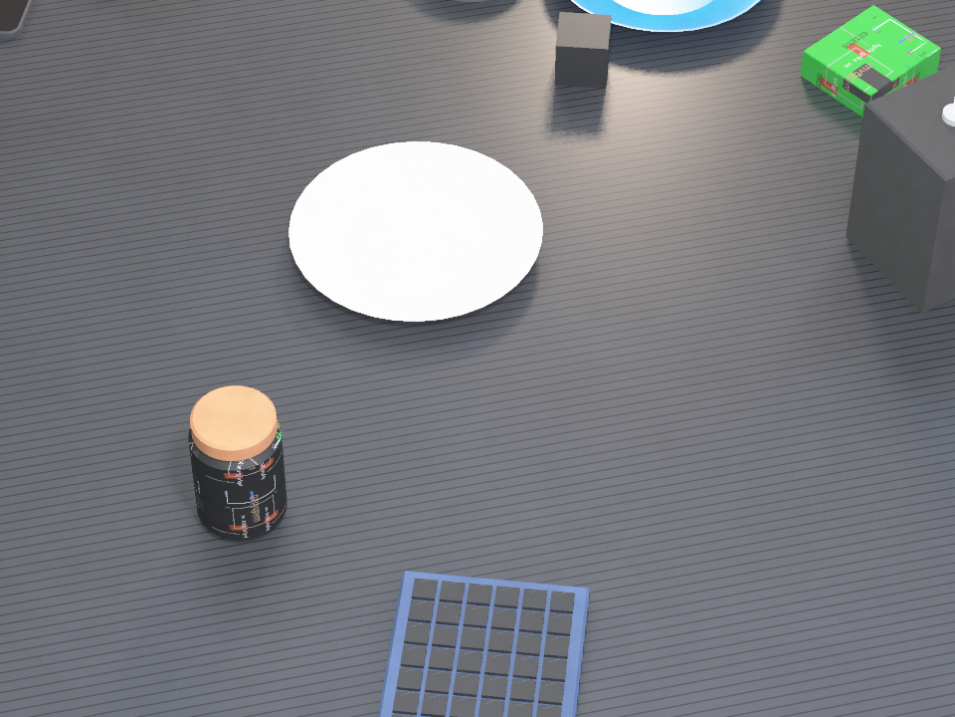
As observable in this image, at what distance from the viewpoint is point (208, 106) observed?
7.248 feet

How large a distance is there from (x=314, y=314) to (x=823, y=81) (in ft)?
1.572

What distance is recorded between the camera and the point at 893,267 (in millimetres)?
2058

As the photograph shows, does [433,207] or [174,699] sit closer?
[174,699]

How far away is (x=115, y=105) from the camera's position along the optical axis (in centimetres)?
221.0

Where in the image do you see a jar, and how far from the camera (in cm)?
[237, 463], 184.0 cm

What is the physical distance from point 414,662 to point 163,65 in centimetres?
65.9

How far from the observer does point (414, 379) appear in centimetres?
200.6

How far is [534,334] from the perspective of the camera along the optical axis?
80.22 inches

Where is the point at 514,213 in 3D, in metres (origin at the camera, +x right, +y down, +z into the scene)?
(0.029, -0.113, 2.106)

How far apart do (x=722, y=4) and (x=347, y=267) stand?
1.423ft

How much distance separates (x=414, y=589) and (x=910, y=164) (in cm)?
48.6

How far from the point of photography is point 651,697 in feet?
5.949

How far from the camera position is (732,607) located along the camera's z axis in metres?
1.864

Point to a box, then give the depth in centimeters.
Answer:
(868, 59), 220.6 centimeters

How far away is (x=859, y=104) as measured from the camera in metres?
2.193

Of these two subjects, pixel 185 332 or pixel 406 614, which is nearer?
pixel 406 614

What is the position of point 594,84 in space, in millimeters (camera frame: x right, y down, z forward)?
(96, -226, 2221)

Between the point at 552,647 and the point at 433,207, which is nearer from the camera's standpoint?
the point at 552,647
